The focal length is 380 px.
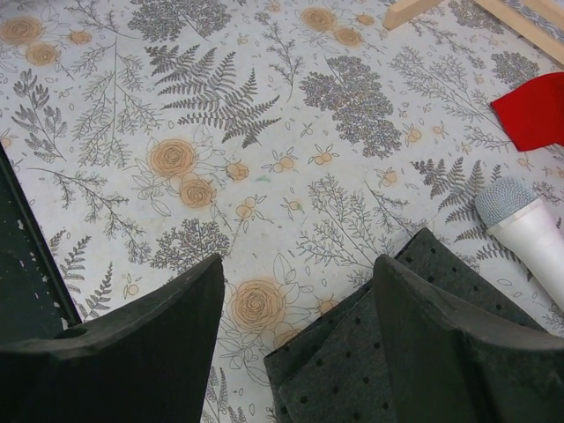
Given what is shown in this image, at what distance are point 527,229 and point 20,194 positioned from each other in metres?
0.393

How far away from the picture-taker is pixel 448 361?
0.229 ft

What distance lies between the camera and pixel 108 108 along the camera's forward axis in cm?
35.0

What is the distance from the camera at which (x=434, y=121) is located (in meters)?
0.373

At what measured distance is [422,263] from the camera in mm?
274

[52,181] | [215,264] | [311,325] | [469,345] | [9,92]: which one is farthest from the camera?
[9,92]

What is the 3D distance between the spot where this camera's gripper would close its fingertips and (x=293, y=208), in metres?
0.171

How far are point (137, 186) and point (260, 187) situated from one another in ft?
0.327

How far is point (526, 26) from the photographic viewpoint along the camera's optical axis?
433 millimetres

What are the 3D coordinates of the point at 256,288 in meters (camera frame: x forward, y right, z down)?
(0.286, -0.019, 0.058)

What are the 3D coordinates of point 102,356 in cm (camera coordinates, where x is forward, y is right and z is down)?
(6.1, -2.8, 2.3)

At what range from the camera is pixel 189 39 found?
396 mm

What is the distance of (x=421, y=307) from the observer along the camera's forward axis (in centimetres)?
8.9

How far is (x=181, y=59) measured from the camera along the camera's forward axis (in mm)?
383

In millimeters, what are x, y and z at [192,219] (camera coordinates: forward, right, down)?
(308, -71, 7)

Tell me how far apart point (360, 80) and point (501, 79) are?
163mm

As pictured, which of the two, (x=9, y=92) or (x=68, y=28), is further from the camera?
(x=68, y=28)

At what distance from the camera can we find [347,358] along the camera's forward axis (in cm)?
24.3

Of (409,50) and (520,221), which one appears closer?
(520,221)

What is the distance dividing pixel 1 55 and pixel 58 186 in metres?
0.160

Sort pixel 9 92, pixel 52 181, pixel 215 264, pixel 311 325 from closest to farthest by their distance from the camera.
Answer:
1. pixel 215 264
2. pixel 311 325
3. pixel 52 181
4. pixel 9 92

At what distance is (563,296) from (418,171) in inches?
5.94

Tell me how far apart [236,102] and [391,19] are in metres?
0.205

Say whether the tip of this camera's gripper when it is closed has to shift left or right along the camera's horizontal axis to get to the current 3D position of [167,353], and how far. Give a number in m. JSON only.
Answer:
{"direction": "left", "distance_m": 0.033}

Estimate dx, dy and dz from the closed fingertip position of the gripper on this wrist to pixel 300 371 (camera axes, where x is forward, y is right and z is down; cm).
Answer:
(8.3, 0.5, 7.8)

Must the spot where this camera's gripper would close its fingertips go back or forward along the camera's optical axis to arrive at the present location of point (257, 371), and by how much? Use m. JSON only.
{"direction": "forward", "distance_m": 0.112}

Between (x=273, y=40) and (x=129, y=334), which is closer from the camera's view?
(x=129, y=334)
